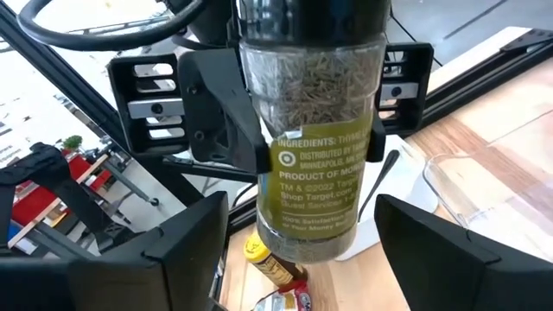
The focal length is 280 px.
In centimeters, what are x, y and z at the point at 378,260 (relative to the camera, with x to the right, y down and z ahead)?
(14.4, 14.5, 39.2)

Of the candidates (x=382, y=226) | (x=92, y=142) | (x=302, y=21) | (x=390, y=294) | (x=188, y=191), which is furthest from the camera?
(x=92, y=142)

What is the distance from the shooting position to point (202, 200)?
95 millimetres

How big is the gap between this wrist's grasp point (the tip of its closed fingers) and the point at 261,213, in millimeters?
17

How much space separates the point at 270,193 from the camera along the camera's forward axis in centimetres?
10.1

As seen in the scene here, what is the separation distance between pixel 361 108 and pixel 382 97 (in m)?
0.10

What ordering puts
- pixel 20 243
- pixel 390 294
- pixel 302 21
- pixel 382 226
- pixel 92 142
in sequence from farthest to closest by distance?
pixel 92 142 > pixel 20 243 > pixel 390 294 > pixel 382 226 > pixel 302 21

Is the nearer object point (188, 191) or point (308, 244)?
point (308, 244)

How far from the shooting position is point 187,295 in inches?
2.80

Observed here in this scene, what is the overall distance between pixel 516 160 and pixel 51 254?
3.71 m

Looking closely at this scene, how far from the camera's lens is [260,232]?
0.388 ft

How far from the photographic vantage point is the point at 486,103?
491 mm

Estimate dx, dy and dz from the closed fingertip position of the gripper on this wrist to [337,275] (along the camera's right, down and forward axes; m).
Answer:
(0.080, 0.157, 0.306)

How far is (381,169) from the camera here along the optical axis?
477 mm

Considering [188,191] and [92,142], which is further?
[92,142]

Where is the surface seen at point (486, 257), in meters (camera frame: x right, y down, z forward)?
(0.046, 0.022, 0.060)

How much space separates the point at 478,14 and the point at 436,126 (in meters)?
2.84

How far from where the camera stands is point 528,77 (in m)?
0.48

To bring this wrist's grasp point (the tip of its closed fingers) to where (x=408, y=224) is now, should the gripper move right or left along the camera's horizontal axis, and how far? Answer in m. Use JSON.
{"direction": "right", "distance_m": 0.029}

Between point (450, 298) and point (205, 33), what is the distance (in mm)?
213

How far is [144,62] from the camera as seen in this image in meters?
0.15

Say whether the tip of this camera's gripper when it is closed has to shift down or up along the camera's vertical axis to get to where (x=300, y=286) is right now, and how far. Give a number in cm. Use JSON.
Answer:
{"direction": "down", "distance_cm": 17.7}

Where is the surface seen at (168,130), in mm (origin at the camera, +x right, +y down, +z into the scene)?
(-65, -16, 169)

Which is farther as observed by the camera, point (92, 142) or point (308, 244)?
point (92, 142)

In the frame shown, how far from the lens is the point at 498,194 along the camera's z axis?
0.36 m

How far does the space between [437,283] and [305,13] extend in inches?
2.98

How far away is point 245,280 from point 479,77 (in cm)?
59.3
